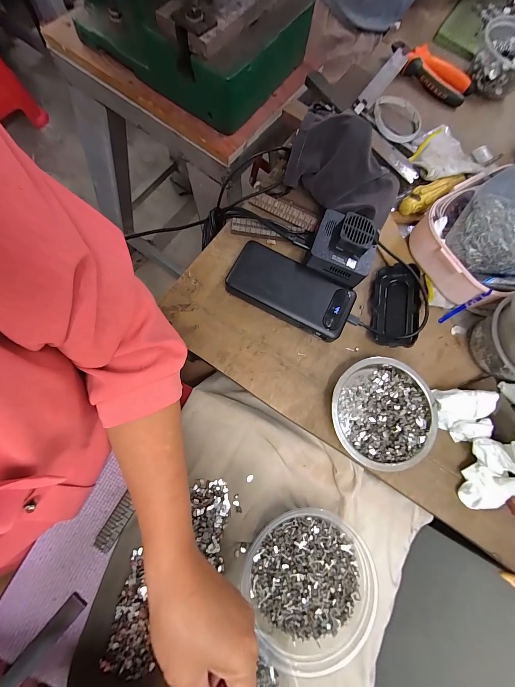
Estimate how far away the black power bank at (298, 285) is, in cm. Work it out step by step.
Edge pixels: (234, 262), (346, 321)
True size across the view ≈ 15.8 cm
Size in the image = √((346 - 234)² + (321 - 262)²) = 127 px
Focal length ≈ 270 px
Depth = focal length · true size / size in the image = 270 · 15.8 / 127 = 33.6 cm
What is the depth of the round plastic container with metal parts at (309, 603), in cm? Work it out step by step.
Edge pixels: (308, 507), (308, 678)
True size across the view ≈ 17.7 cm
Size in the image = 678 - 507 = 171 px
Depth = focal length · true size / size in the image = 270 · 17.7 / 171 = 27.9 cm
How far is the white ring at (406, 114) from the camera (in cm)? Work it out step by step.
Edge pixels: (396, 96), (396, 143)
True size across the view ≈ 7.2 cm
Size in the image = 143 - 96 = 47 px
Depth = focal length · true size / size in the image = 270 · 7.2 / 47 = 41.4 cm
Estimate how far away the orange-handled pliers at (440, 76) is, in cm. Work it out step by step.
Edge pixels: (406, 54), (466, 95)
True size across the view ≈ 12.1 cm
Size in the image = √((466 - 406)² + (95 - 54)²) = 73 px
Depth = focal length · true size / size in the image = 270 · 12.1 / 73 = 44.8 cm
